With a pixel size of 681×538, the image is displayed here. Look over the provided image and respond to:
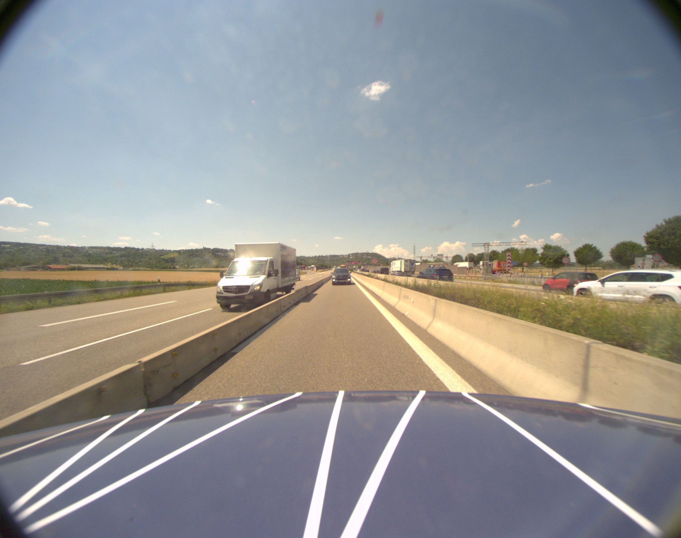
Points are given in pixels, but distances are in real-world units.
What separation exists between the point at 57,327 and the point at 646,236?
2777 inches

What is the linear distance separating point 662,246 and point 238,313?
64.6m

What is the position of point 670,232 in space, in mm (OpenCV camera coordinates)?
(53163, -6331, 38650)

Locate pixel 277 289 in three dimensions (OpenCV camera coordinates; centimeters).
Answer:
(-318, 90, 1179)

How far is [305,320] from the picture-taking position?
8123mm

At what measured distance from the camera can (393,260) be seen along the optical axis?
6789 centimetres

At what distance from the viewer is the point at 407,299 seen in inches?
314

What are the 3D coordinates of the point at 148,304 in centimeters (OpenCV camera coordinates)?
(-1076, 182, 1333)

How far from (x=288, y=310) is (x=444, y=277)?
1190 cm

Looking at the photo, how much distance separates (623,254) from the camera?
219 feet

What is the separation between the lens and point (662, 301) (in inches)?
325

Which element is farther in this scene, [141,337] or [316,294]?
[316,294]

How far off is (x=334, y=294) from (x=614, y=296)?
13304 mm

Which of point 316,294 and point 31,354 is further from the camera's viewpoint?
point 316,294

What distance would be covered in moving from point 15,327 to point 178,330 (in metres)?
6.17

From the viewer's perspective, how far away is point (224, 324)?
7.82m

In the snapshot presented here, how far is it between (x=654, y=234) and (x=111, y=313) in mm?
69081

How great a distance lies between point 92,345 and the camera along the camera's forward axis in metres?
5.89

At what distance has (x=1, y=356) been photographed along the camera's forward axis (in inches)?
207

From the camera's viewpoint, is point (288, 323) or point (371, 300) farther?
point (371, 300)

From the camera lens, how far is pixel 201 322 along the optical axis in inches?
328

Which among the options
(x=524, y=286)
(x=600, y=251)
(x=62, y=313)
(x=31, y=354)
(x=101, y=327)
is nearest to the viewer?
(x=31, y=354)

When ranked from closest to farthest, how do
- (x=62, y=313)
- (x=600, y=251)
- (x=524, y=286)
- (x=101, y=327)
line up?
(x=101, y=327), (x=62, y=313), (x=524, y=286), (x=600, y=251)
